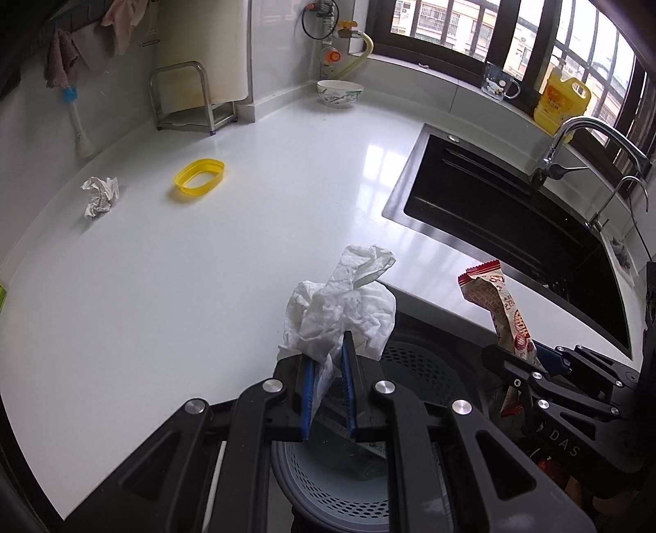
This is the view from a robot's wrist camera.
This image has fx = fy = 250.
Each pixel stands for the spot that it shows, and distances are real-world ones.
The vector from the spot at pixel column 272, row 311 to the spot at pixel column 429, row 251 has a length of 0.191 m.
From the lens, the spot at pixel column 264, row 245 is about 0.264 m away.
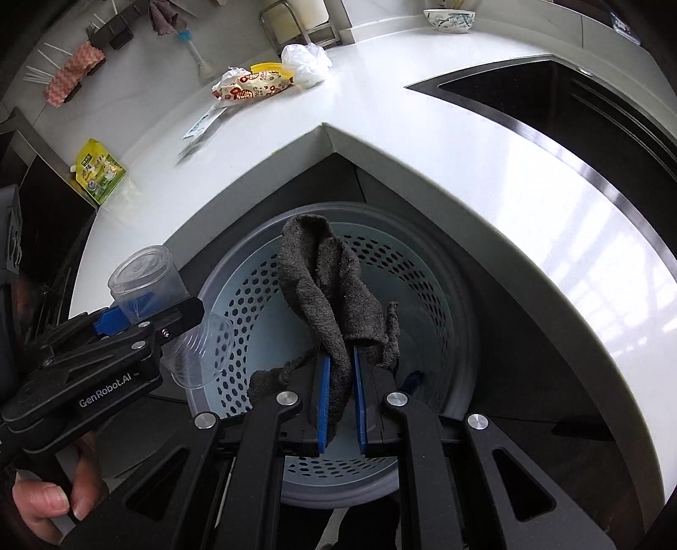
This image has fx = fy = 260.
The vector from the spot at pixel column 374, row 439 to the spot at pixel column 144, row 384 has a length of 0.090 m.
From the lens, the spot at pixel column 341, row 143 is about 0.204 m away.
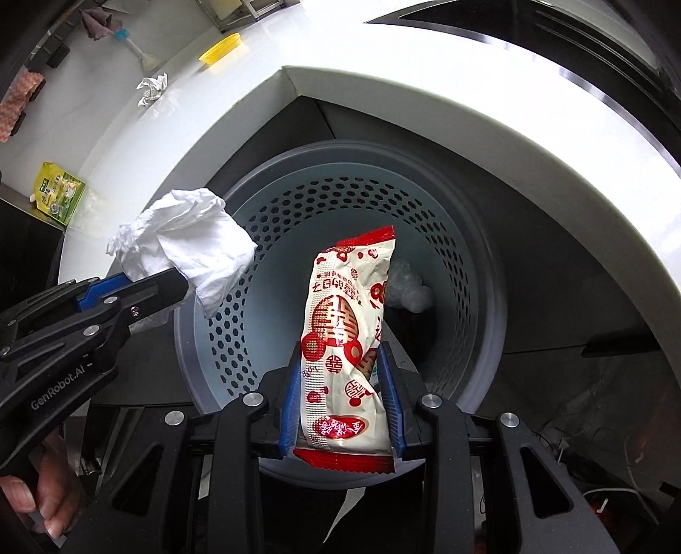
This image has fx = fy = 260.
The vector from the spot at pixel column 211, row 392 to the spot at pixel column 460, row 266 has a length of 0.230 m.
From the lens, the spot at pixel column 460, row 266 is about 0.183 m away.
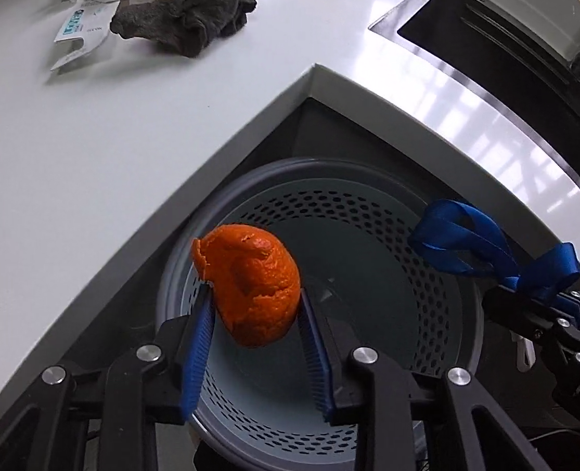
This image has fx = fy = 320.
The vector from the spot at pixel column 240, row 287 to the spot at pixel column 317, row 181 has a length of 0.191 m.
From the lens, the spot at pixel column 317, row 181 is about 0.280 m away.
